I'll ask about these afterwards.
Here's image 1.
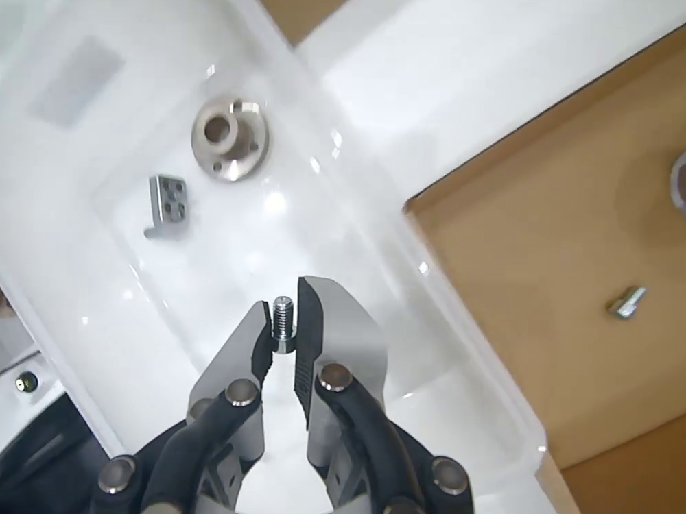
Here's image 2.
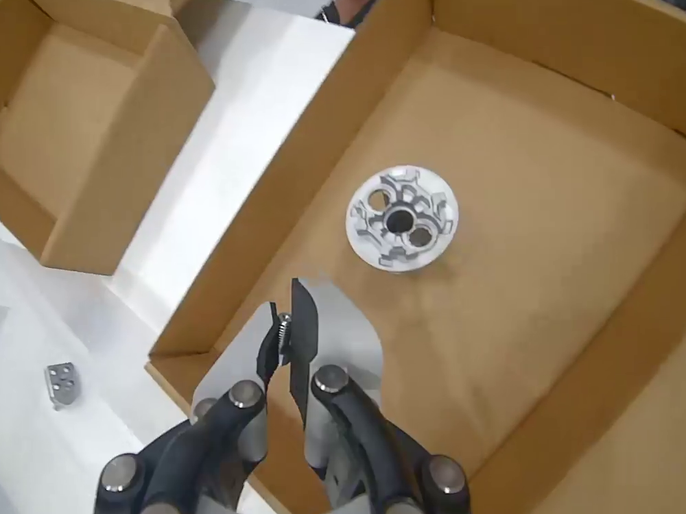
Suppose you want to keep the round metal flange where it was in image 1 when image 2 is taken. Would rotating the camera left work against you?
Yes
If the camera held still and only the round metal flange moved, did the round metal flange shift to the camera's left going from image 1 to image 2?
No
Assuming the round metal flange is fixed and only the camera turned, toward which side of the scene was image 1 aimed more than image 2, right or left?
Right
